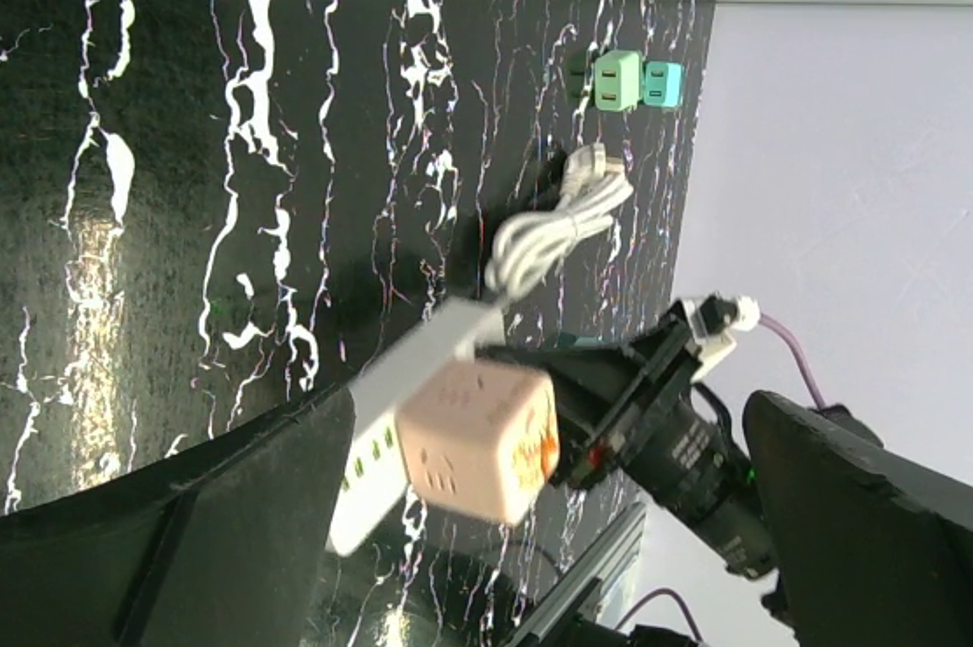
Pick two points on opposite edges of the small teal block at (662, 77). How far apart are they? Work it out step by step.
Physical span ≈ 4.2 cm
Opposite edges: (661, 107), (664, 62)
Span in pixels = √((664 - 661)² + (107 - 62)²) = 45 px
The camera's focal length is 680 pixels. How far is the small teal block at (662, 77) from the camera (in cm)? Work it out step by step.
Distance = focal length · physical span / span in pixels = 680 · 4.2 / 45 = 63.5 cm
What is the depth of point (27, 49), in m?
0.182
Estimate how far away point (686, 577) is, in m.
1.011
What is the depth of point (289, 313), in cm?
28.7
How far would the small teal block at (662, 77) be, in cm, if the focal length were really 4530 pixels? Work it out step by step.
Distance = focal length · physical span / span in pixels = 4530 · 4.2 / 45 = 422.8 cm
